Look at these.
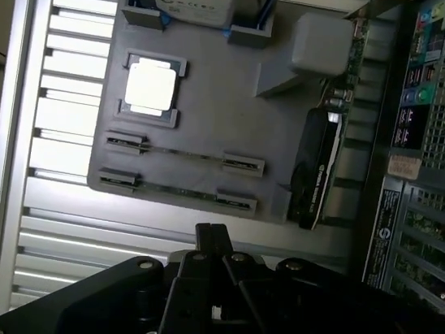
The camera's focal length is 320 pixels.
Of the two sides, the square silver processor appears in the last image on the left.
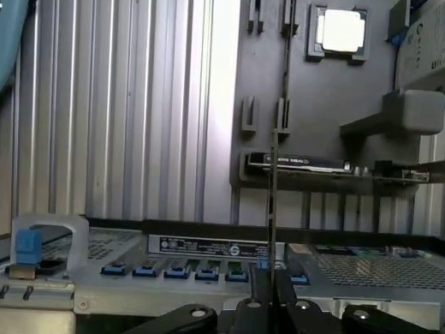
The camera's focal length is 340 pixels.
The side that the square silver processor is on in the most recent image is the right.
